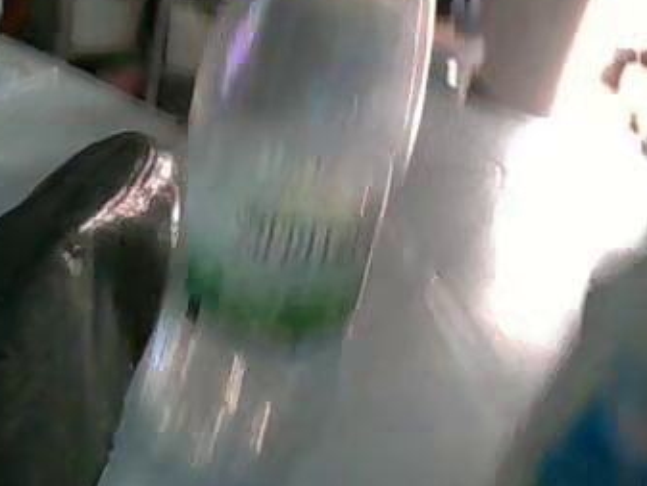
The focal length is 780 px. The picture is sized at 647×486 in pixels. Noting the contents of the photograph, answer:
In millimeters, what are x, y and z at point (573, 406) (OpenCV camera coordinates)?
(72, 46, 228)

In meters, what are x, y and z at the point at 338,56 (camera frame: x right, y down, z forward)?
(0.004, -0.049, 0.200)

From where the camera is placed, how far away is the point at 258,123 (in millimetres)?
205

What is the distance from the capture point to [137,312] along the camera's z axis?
0.085 metres

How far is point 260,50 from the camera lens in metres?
0.201

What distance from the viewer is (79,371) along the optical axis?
7.3cm

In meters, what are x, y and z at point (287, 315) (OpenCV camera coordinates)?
(-0.010, 0.020, 0.224)

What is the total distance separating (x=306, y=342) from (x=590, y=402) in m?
0.082

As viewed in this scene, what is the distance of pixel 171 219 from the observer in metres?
0.097

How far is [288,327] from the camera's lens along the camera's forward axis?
0.740 ft

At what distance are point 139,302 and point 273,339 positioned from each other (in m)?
0.143

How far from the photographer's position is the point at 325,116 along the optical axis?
20.4cm

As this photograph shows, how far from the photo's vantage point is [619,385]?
0.217 metres

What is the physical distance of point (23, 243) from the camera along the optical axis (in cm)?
7.1
